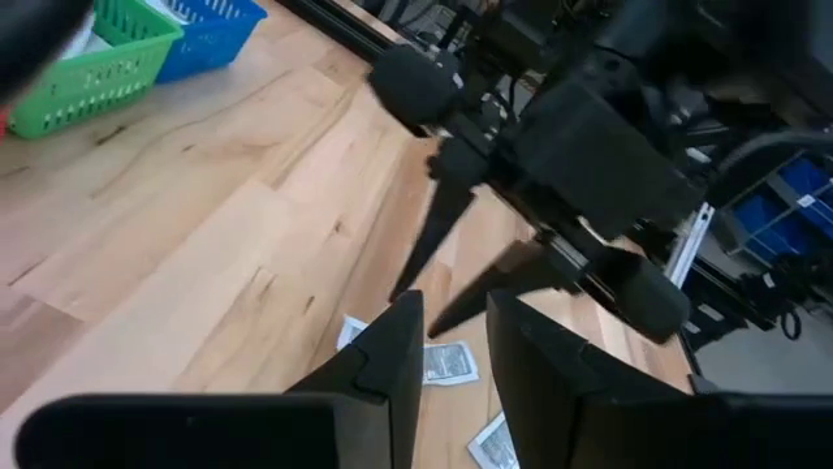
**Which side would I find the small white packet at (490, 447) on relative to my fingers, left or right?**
right

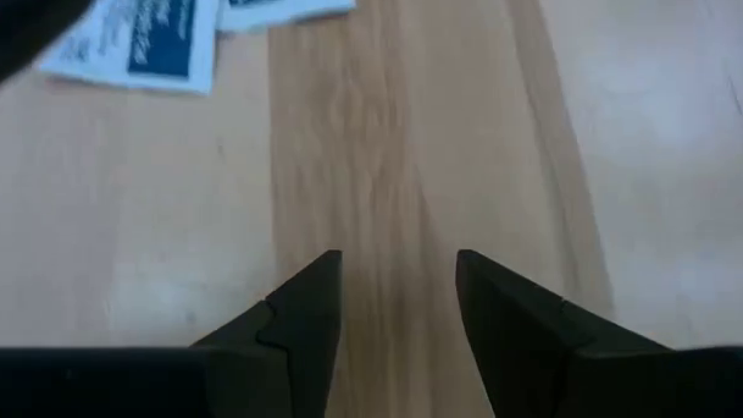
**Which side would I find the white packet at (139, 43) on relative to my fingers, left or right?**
left

